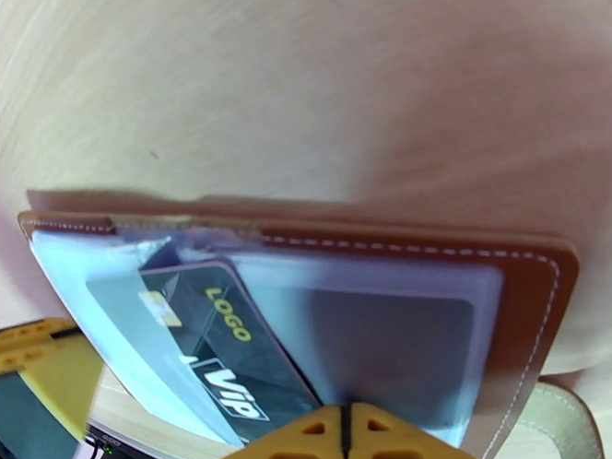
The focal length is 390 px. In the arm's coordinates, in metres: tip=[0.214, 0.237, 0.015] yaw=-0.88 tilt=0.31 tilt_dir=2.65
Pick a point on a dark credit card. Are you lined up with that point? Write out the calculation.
Dark credit card: pixel (202, 343)
Spot straight below the gripper: (360, 388)
Offset right in the image ≈ -0.037 m
Offset up in the image ≈ 0.018 m
Image right, in the arm's axes = (cos(yaw), sin(yaw)) = (cos(-0.88), sin(-0.88)) = (0.637, -0.771)
Image up, in the arm's axes = (-sin(yaw), cos(yaw)) = (0.771, 0.637)
Move = offset right × image right + offset up × image up = -0.037 × (0.637, -0.771) + 0.018 × (0.771, 0.637) = (-0.010, 0.040) m
Target = tip + move = (0.214, 0.237) + (-0.010, 0.040) = (0.204, 0.277) m
Distance to move = √((-0.010)² + 0.040²) = 0.041 m
Lined up (within 0.02 m)? 0.041 ≥ 0.02, so no
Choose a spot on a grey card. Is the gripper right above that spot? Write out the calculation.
Grey card: pixel (388, 338)
Spot straight below the gripper: (360, 388)
Offset right in the image ≈ 0.008 m
Offset up in the image ≈ 0.033 m
Image right, in the arm's axes = (cos(yaw), sin(yaw)) = (cos(-0.88), sin(-0.88)) = (0.637, -0.771)
Image up, in the arm's axes = (-sin(yaw), cos(yaw)) = (0.771, 0.637)
Move = offset right × image right + offset up × image up = 0.008 × (0.637, -0.771) + 0.033 × (0.771, 0.637) = (0.031, 0.015) m
Target = tip + move = (0.214, 0.237) + (0.031, 0.015) = (0.245, 0.252) m
Distance to move = √(0.031² + 0.015²) = 0.034 m
Lined up (within 0.02 m)? 0.034 ≥ 0.02, so no
